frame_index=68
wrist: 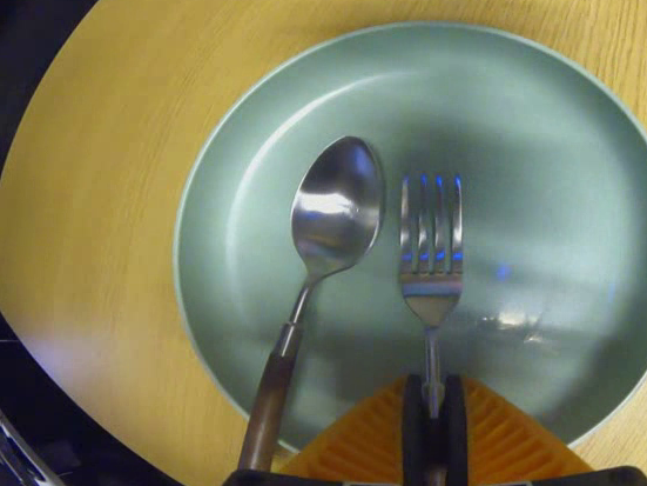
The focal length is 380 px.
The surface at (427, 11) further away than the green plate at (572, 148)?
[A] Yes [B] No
[A]

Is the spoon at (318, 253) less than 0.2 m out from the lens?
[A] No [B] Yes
[B]

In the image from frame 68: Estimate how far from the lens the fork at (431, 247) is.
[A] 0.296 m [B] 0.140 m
[B]

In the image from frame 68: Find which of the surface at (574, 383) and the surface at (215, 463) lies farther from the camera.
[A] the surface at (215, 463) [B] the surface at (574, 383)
[A]

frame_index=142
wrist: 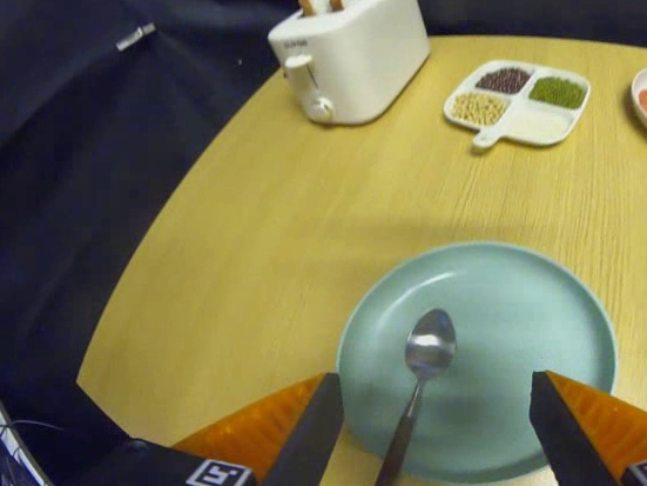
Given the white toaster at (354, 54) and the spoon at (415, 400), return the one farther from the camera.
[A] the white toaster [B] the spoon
[A]

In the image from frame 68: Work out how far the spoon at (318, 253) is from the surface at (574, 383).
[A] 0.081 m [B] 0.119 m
[B]

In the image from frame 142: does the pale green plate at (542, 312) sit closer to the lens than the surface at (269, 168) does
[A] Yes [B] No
[A]

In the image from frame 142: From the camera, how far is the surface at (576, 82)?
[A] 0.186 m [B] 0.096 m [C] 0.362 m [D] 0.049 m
[C]

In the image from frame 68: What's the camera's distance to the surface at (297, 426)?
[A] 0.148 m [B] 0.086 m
[A]

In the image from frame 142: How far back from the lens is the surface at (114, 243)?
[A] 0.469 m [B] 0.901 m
[B]

